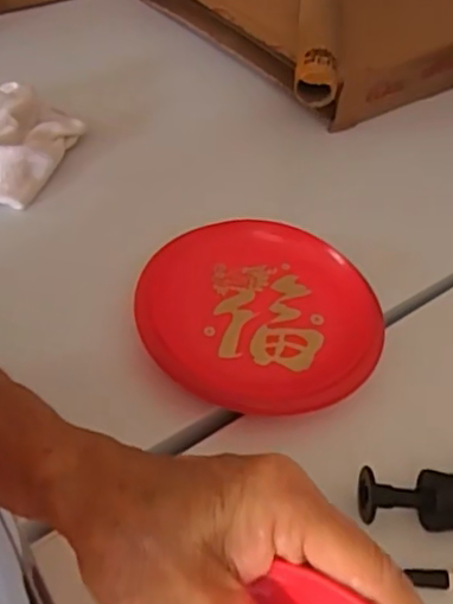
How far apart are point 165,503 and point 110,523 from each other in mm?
18

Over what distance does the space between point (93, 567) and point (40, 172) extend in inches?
15.04

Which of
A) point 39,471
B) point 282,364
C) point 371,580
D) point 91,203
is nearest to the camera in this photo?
point 371,580

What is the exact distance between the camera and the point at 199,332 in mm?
465

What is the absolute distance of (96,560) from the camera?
233 mm

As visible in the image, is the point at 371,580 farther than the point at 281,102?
No

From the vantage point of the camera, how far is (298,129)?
0.674 meters

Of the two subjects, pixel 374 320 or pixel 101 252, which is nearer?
pixel 374 320

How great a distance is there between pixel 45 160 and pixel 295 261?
0.734 ft

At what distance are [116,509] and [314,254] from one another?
297 mm

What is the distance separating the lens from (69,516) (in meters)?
0.240

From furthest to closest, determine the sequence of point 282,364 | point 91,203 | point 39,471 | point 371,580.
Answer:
point 91,203
point 282,364
point 39,471
point 371,580

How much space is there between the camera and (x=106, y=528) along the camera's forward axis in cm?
23.2

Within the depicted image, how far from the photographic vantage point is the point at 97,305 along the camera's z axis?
2.325 feet

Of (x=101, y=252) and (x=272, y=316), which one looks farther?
(x=101, y=252)

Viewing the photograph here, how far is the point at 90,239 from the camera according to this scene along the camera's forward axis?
658 mm

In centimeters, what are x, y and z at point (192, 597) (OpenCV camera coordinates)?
(-1.1, 8.7, 22.3)

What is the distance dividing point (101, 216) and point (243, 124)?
17.7 cm

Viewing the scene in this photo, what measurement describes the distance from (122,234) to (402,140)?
0.968 feet

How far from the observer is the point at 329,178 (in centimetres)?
63.3

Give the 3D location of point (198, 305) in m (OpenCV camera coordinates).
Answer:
(-0.020, 0.000, 0.477)

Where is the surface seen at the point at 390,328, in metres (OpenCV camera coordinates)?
(0.117, 0.015, 0.497)

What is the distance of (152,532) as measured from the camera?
230 mm
